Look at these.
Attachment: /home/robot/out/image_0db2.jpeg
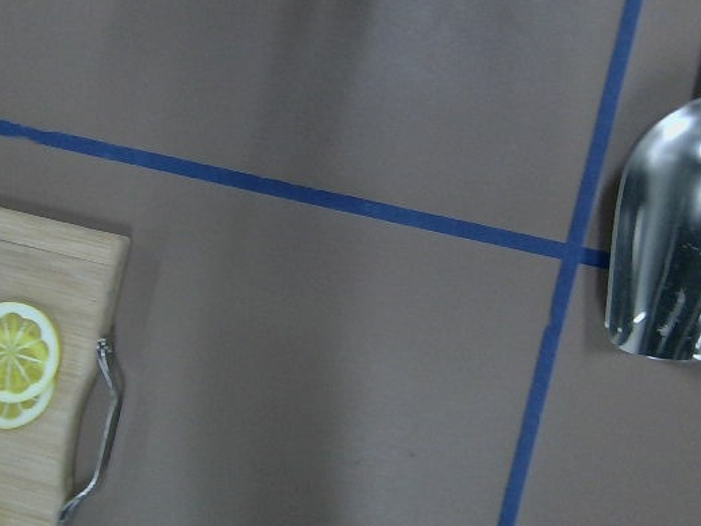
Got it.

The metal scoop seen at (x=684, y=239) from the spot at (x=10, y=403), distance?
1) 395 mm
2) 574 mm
1)
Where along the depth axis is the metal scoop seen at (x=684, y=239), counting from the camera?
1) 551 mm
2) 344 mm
2)
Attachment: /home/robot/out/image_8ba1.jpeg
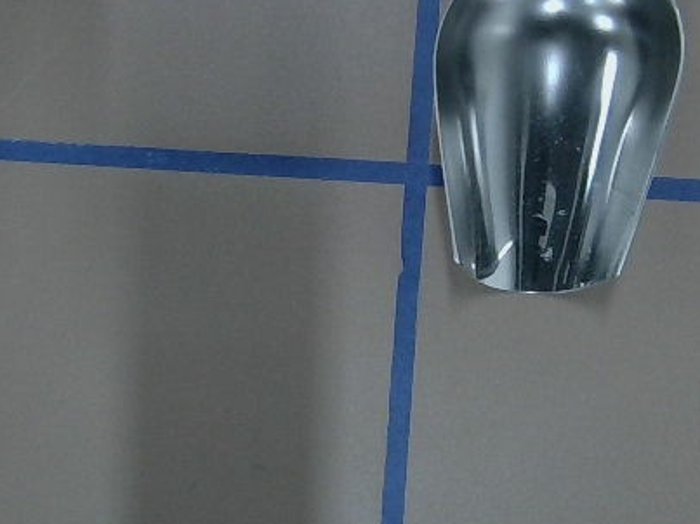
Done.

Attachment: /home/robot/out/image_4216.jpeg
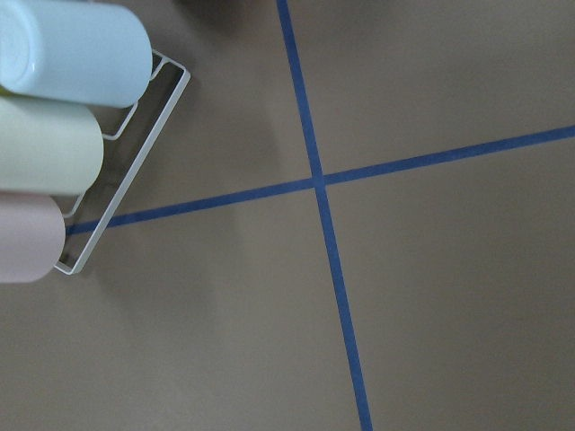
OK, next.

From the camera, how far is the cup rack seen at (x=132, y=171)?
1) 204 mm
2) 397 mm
2)
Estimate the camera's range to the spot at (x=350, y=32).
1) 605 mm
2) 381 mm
2)
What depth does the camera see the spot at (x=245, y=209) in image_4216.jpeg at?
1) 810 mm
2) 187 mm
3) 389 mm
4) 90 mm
3)
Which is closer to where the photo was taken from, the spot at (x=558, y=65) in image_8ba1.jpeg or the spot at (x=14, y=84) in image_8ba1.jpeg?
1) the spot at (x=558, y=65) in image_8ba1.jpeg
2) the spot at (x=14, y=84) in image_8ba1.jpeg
1)
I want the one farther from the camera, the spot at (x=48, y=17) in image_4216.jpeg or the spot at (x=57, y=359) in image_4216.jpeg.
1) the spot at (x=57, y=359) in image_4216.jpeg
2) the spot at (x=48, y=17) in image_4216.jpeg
1)
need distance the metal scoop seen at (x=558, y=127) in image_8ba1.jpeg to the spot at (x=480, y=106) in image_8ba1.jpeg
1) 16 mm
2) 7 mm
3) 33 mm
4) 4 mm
3)
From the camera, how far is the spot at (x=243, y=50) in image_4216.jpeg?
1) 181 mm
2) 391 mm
2)
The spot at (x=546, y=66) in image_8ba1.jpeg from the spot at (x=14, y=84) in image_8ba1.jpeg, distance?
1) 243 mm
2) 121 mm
1)
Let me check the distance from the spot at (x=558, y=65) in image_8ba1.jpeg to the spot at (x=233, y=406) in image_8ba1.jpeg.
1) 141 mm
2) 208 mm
2)
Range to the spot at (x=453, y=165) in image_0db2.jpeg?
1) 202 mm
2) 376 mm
2)
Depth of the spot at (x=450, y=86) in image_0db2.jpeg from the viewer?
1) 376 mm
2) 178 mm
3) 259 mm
1)
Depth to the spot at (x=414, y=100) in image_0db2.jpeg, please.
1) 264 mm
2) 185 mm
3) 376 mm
3)
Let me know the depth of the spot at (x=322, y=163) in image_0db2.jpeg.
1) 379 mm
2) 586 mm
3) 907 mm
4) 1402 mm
1)
